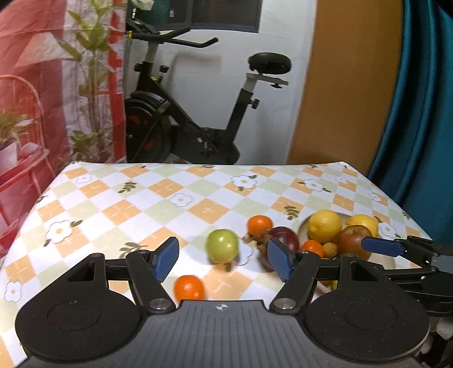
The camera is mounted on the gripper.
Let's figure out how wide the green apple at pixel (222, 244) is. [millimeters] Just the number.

43

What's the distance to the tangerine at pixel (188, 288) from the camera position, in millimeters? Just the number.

214

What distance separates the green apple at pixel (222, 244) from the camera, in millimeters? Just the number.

268

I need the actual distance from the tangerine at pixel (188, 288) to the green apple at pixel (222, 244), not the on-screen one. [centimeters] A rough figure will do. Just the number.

8

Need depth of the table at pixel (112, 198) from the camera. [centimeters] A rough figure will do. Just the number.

38

